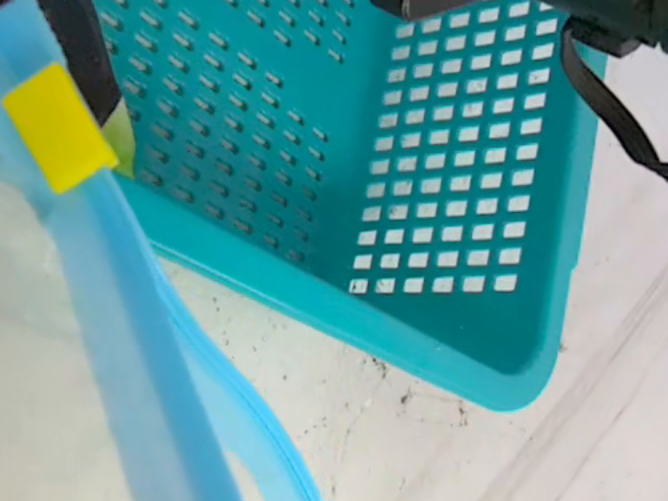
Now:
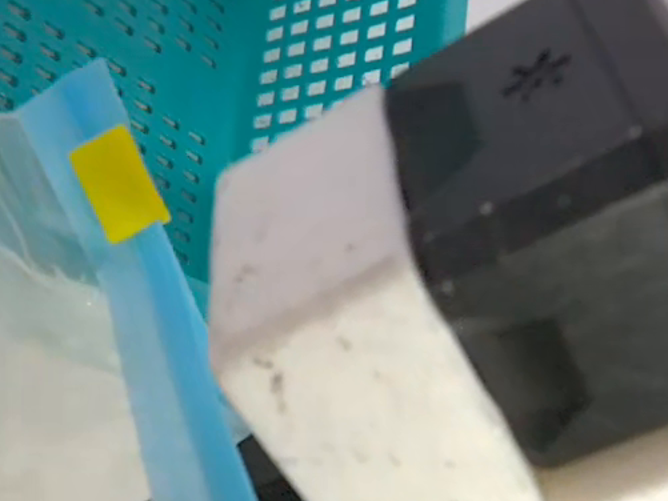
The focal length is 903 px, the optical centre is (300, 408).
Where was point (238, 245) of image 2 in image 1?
moved
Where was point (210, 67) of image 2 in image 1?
[337, 62]
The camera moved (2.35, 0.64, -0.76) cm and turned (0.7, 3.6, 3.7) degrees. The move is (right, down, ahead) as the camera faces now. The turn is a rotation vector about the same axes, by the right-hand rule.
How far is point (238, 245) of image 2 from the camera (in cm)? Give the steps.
Same point in image 1: it moved, so can't triangulate
Depth by eye ≈ 8.0 cm
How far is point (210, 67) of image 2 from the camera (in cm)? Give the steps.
Same point in image 1: (337, 62)
Lens distortion: small, but non-square pixels can throw off triangulation
Depth by eye ≈ 41.9 cm
